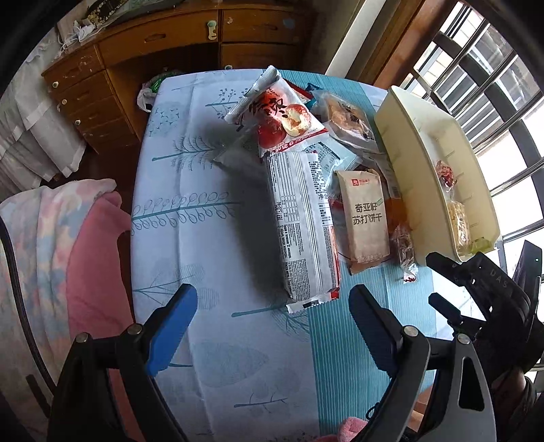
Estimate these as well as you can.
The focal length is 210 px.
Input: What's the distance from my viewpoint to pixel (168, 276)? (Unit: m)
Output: 0.215 meters
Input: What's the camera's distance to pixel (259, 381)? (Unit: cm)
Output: 19.6 centimeters
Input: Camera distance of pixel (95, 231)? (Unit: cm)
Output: 38.5 centimeters
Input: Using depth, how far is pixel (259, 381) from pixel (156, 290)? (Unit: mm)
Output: 159 millimeters
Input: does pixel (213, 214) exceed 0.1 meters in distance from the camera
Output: yes
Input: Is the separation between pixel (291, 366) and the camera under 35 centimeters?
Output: yes
